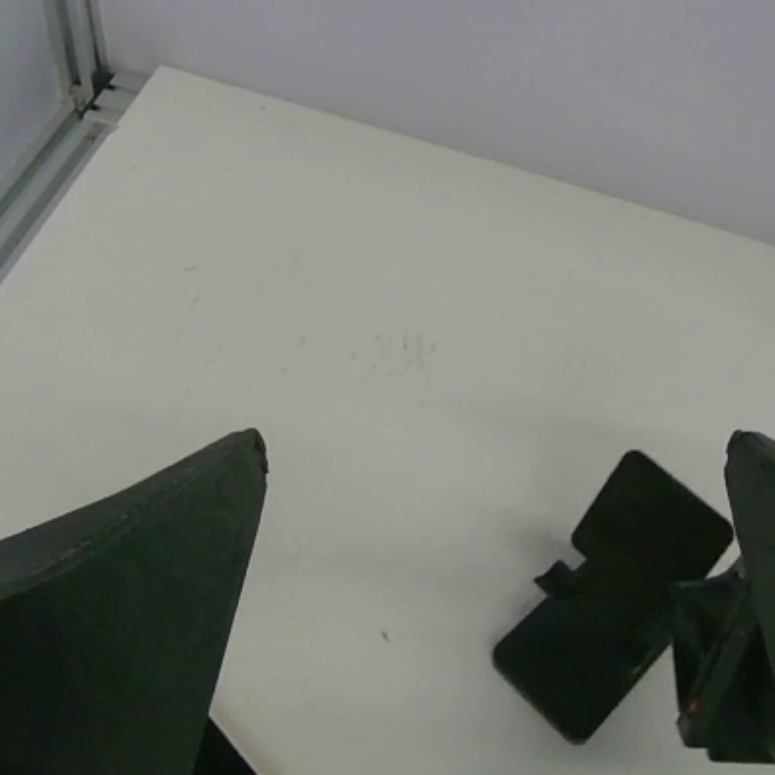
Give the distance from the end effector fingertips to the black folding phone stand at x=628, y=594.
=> It's 0.277 m.
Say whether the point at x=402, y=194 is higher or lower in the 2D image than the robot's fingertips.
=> The point at x=402, y=194 is higher in the 2D image.
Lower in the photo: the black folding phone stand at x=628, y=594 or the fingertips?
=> The black folding phone stand at x=628, y=594 is lower in the photo.
